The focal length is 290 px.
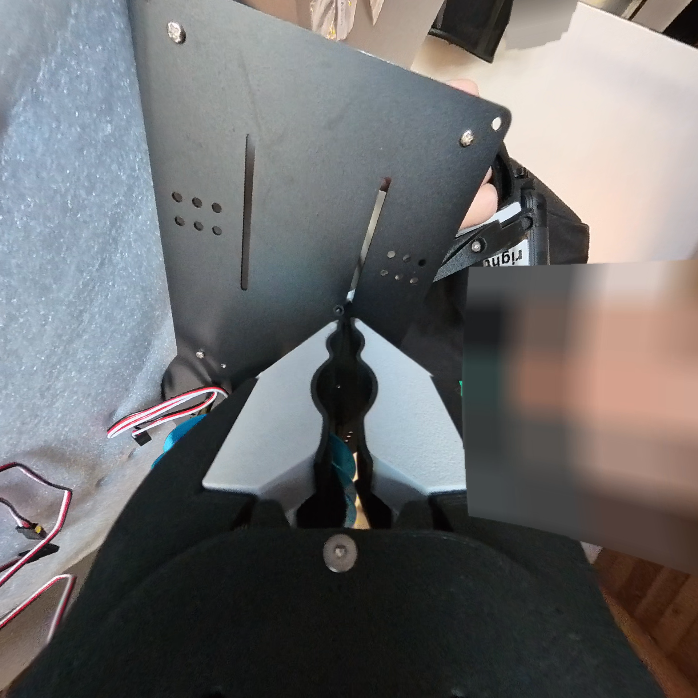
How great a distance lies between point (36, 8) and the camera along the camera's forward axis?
74 mm

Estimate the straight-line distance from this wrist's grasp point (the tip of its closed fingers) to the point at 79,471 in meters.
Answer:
0.172

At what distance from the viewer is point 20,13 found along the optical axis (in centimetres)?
7.2

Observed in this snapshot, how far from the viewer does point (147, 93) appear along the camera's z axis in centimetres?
10.4

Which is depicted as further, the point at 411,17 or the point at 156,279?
the point at 411,17

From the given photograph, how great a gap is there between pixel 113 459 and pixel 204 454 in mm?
165

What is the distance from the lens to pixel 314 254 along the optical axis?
0.465 feet

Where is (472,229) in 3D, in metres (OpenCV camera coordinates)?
(0.073, -0.071, 0.173)

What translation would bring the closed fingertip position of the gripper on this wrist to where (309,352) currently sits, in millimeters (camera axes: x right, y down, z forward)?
(-14, 16, -42)

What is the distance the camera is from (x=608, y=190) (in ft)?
6.878

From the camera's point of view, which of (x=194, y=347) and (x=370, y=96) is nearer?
(x=370, y=96)

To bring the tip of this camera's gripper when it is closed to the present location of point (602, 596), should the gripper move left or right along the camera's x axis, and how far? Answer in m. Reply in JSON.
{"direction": "right", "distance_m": 0.043}

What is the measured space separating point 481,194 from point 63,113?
18.0cm

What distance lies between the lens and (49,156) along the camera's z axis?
0.090 m

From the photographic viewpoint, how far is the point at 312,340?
11.9 centimetres

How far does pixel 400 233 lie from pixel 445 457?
0.337 ft

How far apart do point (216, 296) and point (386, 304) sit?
0.300 ft

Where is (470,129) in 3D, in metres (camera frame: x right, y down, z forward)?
(0.046, -0.083, 0.111)

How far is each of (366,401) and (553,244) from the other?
11.77 inches

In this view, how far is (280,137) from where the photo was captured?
0.112 meters

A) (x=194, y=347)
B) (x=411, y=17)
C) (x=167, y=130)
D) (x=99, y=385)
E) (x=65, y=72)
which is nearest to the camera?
(x=65, y=72)

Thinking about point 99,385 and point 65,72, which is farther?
point 99,385

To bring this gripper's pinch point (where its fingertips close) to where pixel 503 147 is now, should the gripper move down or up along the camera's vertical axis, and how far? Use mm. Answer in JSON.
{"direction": "up", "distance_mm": 99}

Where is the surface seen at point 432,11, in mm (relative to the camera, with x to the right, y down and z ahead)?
(94, -381, 331)

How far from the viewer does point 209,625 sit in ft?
0.140

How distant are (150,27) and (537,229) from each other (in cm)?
22.8

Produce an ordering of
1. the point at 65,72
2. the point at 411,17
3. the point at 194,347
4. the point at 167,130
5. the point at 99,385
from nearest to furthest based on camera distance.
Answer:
the point at 65,72, the point at 167,130, the point at 99,385, the point at 194,347, the point at 411,17
